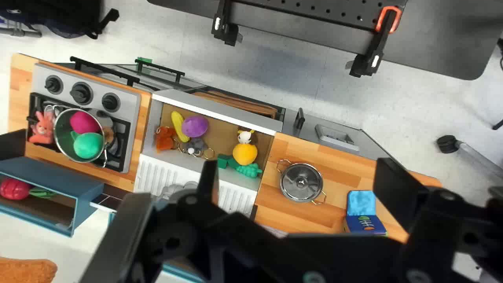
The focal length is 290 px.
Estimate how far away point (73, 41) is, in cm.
130.6
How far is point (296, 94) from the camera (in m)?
1.187
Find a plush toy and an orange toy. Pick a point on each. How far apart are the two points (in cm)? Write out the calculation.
Plush toy: pixel (42, 136), depth ≈ 72.5 cm
Orange toy: pixel (165, 142), depth ≈ 78.4 cm
Gap across the image ≈ 29.0 cm
Depth gap = 78.4 - 72.5 = 5.9 cm
Distance = √(gap across the image² + depth gap²) = √(29.0² + 5.9²) = 29.6 cm
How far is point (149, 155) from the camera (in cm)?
75.2
